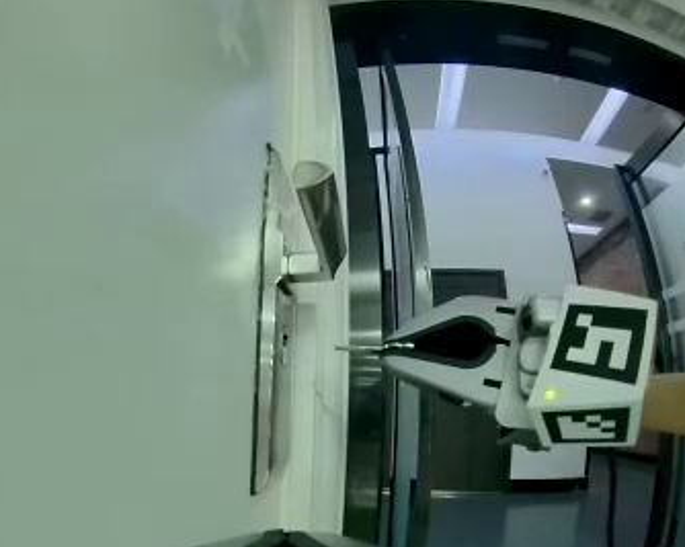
As far as I can tell, the spot at pixel <337, 521> is 11.9 in from the camera.
The depth of the spot at pixel <251, 171> minus the depth of the spot at pixel <158, 334> comes out to 5.7 in.
Ranking the spot at pixel <62, 341> and the spot at pixel <134, 304> by depth, the farther comes out as the spot at pixel <134, 304>.
